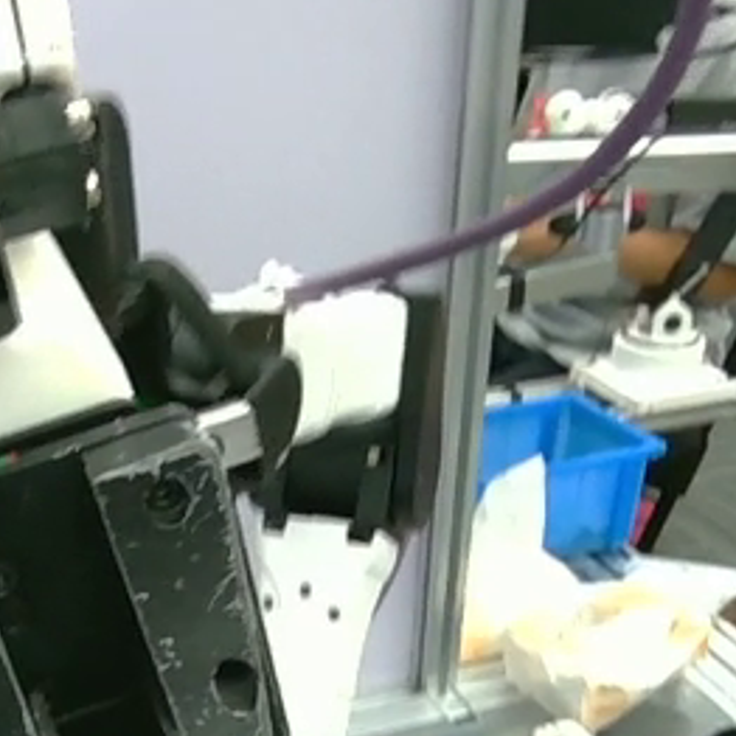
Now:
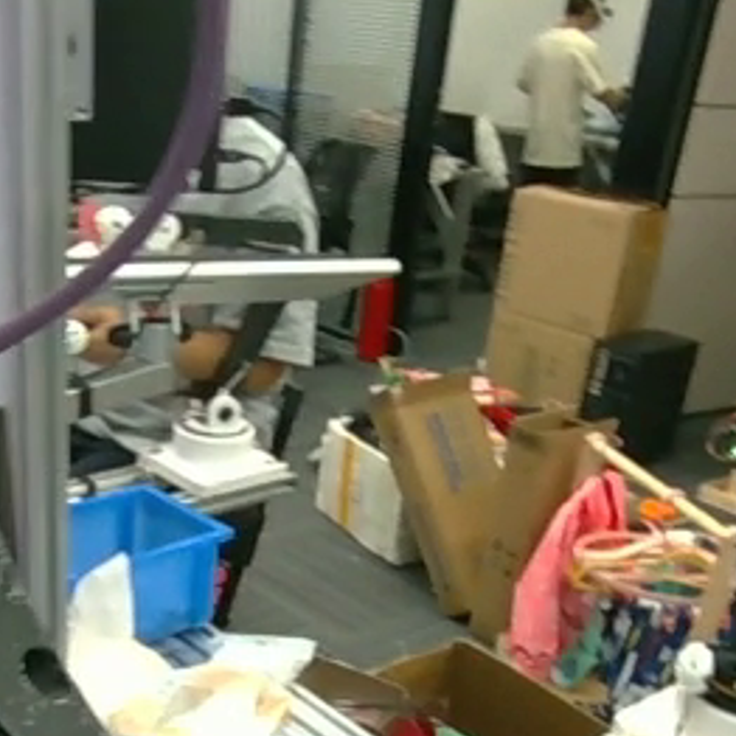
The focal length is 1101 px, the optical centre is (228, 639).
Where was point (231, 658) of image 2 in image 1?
[648, 582]
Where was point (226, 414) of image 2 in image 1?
[674, 323]
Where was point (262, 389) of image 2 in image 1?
[721, 299]
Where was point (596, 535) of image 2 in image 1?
out of view
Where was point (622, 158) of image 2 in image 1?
out of view
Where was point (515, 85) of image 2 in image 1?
out of view
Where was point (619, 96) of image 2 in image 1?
out of view
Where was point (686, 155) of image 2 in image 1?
out of view
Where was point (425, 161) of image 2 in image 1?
out of view
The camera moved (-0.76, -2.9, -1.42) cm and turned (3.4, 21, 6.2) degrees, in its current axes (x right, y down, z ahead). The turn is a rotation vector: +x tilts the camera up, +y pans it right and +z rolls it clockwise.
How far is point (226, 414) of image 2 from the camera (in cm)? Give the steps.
Same point in image 1: (674, 323)
Lens distortion: small
With the camera's turn undone = (674, 323) rotated by (-3.4, -21, -6.2) degrees = (216, 390)
Shift in y = 390 - 414 = -24 px
Pixels from centre = 390 - 639 = -249 px
Depth = (focal length · move down - pixels from centre · move ahead) / shift = (1101 · (-2.9) - (-249) · (-1.42)) / (-24) = (-3192.9 - 353.58) / (-24) = -3546.48 / (-24) = 147.8 cm
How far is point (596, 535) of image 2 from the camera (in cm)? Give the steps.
Same point in image 1: out of view, so can't triangulate
Depth ≈ 243.2 cm
